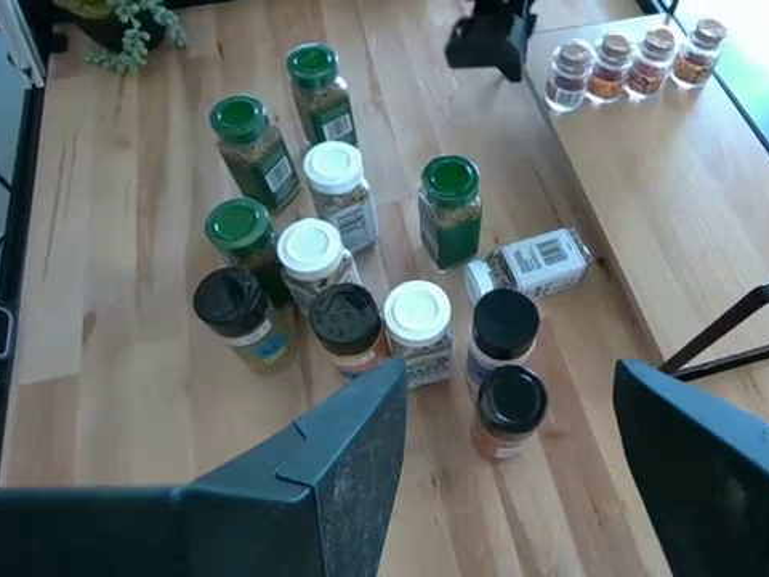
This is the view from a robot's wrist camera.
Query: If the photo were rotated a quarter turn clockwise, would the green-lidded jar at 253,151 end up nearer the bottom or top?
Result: Top
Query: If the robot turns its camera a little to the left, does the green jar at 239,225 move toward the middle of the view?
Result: Yes
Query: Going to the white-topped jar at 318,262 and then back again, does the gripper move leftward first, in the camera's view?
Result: Yes
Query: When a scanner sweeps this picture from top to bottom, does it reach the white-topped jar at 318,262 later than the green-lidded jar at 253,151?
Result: Yes
